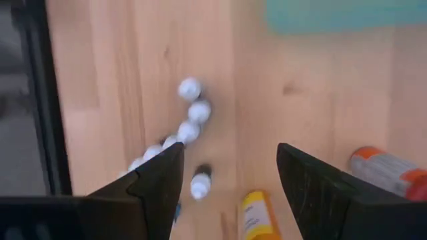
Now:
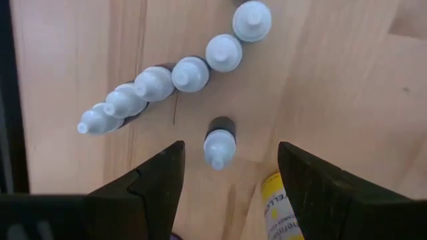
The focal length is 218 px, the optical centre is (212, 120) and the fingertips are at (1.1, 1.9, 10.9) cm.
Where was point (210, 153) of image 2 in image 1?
[194, 190]
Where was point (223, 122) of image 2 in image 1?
[202, 168]
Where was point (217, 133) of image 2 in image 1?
[198, 175]
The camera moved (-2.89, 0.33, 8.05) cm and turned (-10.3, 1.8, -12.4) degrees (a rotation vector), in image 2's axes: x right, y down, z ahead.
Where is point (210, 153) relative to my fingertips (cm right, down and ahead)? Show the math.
In image 1: (194, 190)
Lens distortion: small
Corrected for the turn = (194, 190) rotated by (10.3, -1.8, 12.4) degrees = (178, 143)
Shift in x = 178 − 210 = -32 px
Pixels from centre = 178 − 212 = -34 px
Depth = (focal length × move right − pixels from centre × move ahead) / shift = (218 × (-2.89) − (-34) × 8.05) / (-32) = (-630.02 − (-273.7)) / (-32) = -356.32 / (-32) = 11.1 cm
Right of the camera = (x − centre x) × depth / focal length = (210 − 212) × 11.1 / 218 = -0.1 cm
Down from the camera = (y − centre y) × depth / focal length = (153 − 120) × 11.1 / 218 = 1.7 cm
From the fingertips = (right, down, depth) − fingertips = (-0.1, 1.7, 11.1) − (1.1, 1.9, 10.9) = (-1.2, -0.2, 0.2) cm
Between the fingers? yes
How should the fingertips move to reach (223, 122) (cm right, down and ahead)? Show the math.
In image 1: (202, 168)
Lens distortion: small
Corrected for the turn = (202, 168) rotated by (10.3, -1.8, 12.4) degrees = (190, 125)
Shift in x = 190 − 223 = -33 px
Pixels from centre = 190 − 212 = -22 px
Depth = (focal length × move right − pixels from centre × move ahead) / shift = (218 × (-2.89) − (-22) × 8.05) / (-33) = (-630.02 − (-177.1)) / (-33) = -452.92 / (-33) = 13.7 cm
Right of the camera = (x − centre x) × depth / focal length = (223 − 212) × 13.7 / 218 = 0.7 cm
Down from the camera = (y − centre y) × depth / focal length = (122 − 120) × 13.7 / 218 = 0.1 cm
From the fingertips = (right, down, depth) − fingertips = (0.7, 0.1, 13.7) − (1.1, 1.9, 10.9) = (-0.4, -1.8, 2.8) cm
Between the fingers? no
